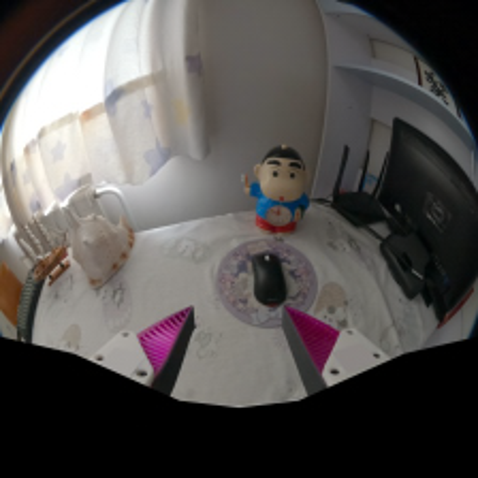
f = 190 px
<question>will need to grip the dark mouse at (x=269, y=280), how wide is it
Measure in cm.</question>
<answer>5.7</answer>
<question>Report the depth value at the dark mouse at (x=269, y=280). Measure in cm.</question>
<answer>36.2</answer>
